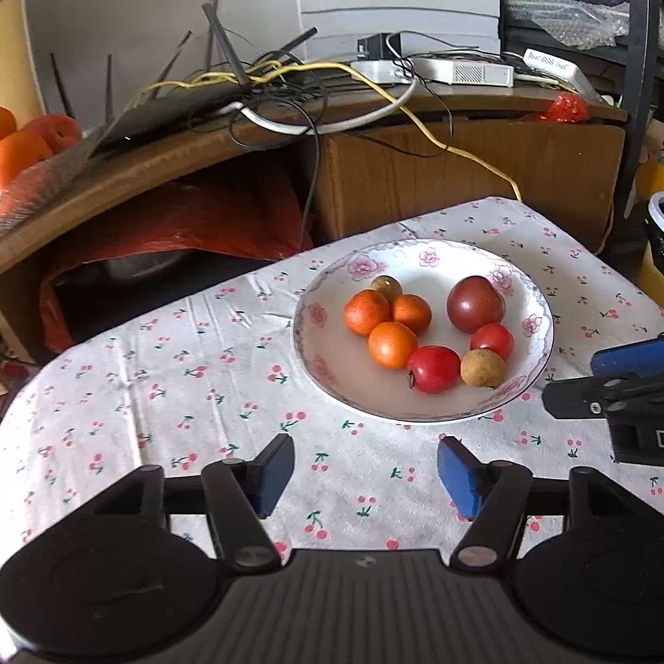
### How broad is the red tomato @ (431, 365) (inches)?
roughly 1.3 in

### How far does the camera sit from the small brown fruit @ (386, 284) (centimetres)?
Its depth is about 28.8 cm.

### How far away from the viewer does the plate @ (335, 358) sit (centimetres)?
Estimated at 26.5 cm.

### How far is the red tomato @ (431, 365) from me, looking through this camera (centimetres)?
Close to 23.1 cm.

